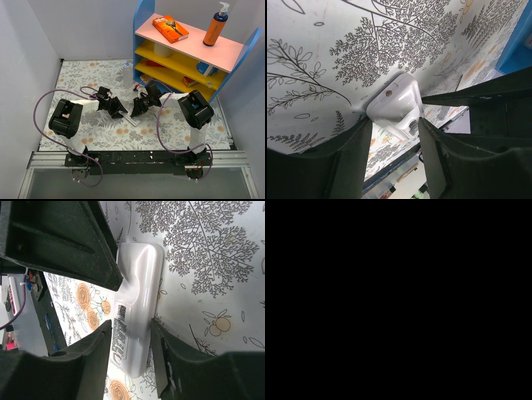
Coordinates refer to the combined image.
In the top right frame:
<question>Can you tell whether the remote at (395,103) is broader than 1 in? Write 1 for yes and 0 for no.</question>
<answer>1</answer>
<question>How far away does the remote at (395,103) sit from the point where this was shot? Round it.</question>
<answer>0.13 m</answer>
